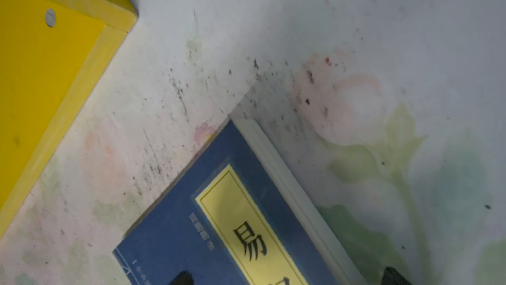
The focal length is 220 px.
How far do I shift left or right to line up with the book?
Answer:
2.1 centimeters left
Tell me whether the jaws would still fall short of the book once pushed 3.8 centimeters along their axis.
Answer:
No
